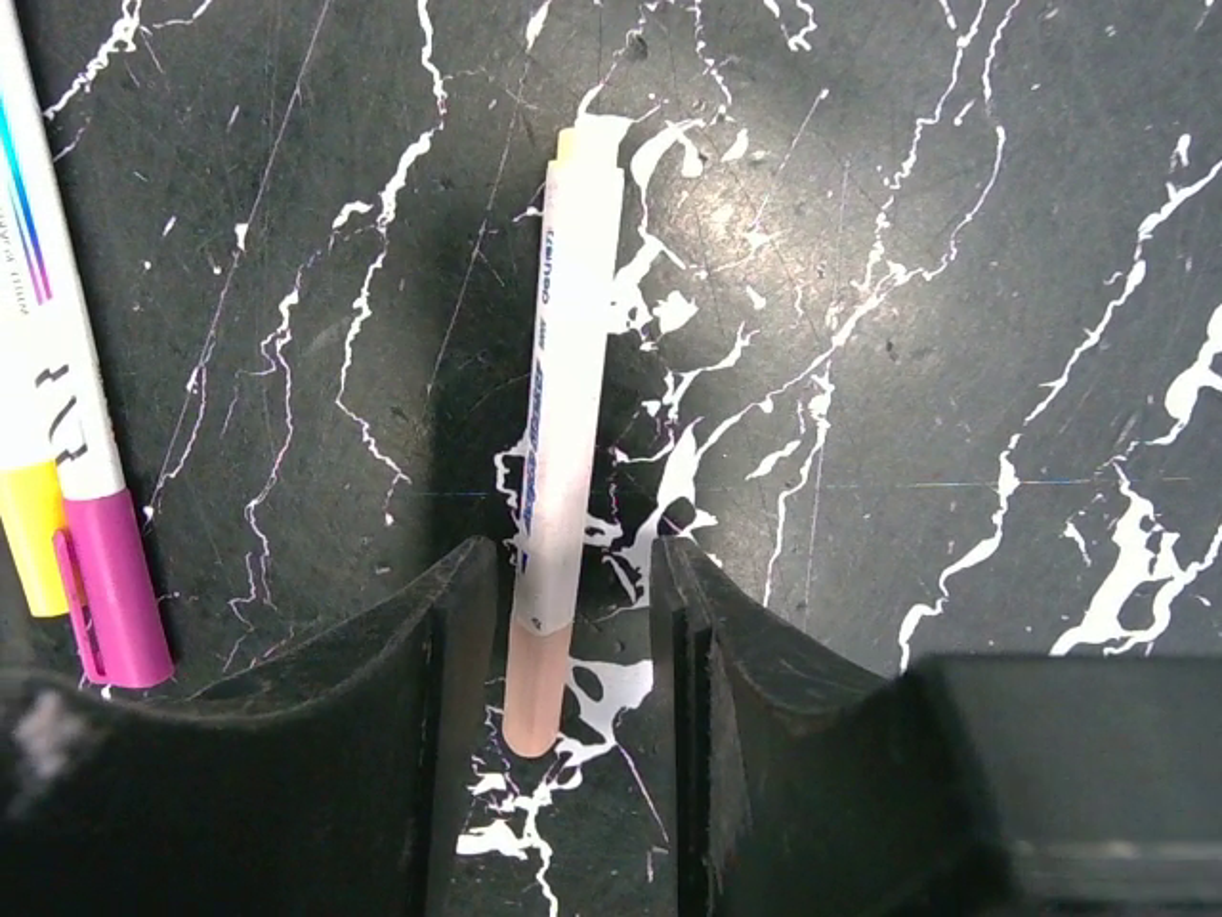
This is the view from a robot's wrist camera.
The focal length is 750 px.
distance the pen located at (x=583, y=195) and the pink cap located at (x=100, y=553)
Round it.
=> approximately 11 centimetres
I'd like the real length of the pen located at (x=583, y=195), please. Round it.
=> approximately 13 centimetres
